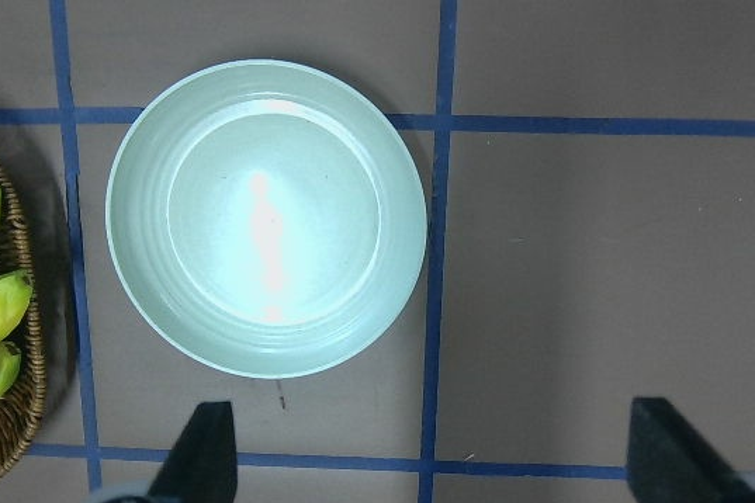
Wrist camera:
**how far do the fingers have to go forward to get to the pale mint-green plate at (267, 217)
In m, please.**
0.267

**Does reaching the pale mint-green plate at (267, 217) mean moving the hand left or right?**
left

